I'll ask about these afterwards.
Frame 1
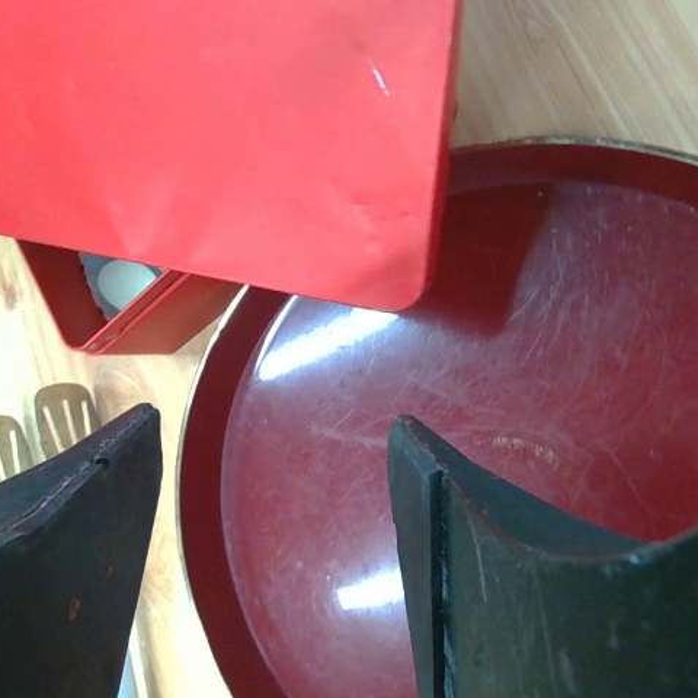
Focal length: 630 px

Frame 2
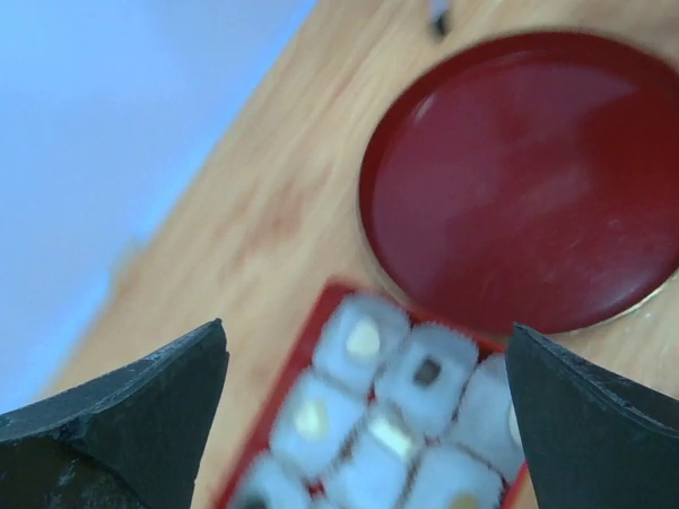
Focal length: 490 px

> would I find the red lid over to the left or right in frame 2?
right
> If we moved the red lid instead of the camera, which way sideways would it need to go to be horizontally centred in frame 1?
right
